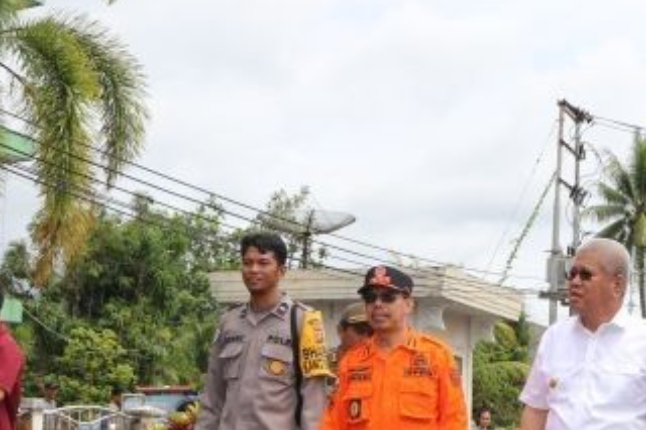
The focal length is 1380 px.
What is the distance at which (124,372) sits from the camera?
30.8 metres

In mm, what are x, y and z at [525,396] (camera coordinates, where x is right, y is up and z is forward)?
(839, -752, 5670)

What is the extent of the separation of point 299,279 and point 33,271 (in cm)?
974

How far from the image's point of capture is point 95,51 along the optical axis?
19781 millimetres

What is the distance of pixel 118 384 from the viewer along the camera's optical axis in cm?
3057

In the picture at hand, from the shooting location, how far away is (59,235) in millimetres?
18671

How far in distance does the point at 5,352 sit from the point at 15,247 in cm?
3005

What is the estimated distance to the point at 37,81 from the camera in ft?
63.1

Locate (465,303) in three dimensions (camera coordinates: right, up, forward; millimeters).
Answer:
(2946, -1841, 28486)

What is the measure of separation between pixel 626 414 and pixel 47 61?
49.1ft

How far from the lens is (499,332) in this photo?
146 feet

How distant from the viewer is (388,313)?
6075mm

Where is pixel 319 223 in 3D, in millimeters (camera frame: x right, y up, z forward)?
(-77, -222, 36277)

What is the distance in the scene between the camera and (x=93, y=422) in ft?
60.4

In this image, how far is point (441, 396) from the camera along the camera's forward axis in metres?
6.00
